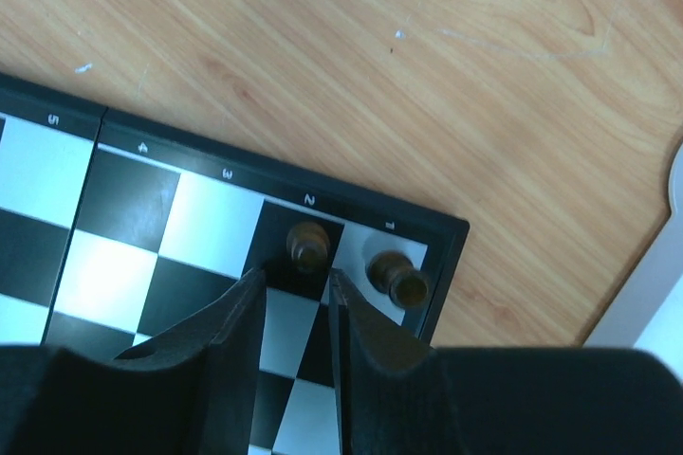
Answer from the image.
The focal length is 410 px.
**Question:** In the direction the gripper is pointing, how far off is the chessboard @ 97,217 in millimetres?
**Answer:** 16

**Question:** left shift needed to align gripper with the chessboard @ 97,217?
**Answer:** Yes

